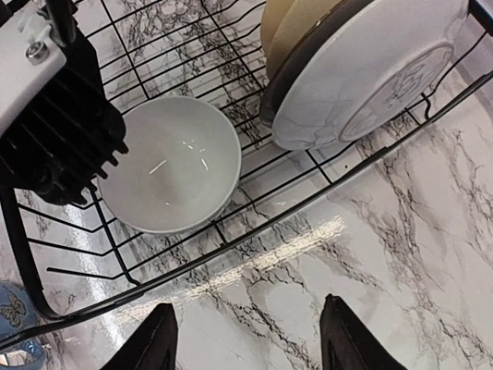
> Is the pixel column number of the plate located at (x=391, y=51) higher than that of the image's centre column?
yes
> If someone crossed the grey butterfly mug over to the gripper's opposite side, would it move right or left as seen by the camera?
right
